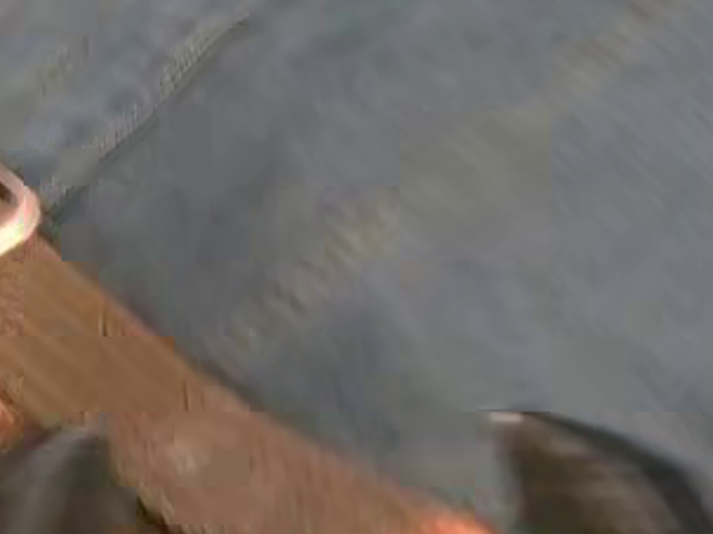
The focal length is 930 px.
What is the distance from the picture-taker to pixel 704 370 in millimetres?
159

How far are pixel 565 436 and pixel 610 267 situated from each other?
9.4cm

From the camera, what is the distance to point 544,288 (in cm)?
17.8

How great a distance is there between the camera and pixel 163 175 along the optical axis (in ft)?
0.64

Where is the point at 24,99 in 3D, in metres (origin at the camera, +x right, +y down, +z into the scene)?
(-0.077, -0.039, 0.211)

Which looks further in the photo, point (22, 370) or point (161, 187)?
point (161, 187)

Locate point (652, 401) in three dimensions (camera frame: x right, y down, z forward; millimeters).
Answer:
(47, 21, 151)

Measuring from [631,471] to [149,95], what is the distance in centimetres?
15.2

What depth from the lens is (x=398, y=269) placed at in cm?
17.5

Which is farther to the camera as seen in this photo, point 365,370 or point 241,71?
point 241,71

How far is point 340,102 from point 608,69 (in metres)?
0.06

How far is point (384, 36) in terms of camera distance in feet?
0.69

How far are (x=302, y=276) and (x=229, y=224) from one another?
2.2 centimetres

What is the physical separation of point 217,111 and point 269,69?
1.5 centimetres

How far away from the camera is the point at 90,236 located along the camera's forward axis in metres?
0.19

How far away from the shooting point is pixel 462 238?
18.1cm

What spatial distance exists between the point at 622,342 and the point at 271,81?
92mm

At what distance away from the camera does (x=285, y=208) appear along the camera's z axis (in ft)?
0.61

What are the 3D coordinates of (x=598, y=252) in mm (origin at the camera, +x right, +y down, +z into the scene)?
(45, -2, 182)

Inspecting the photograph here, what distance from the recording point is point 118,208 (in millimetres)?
193

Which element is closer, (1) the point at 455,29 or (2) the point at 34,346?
(2) the point at 34,346
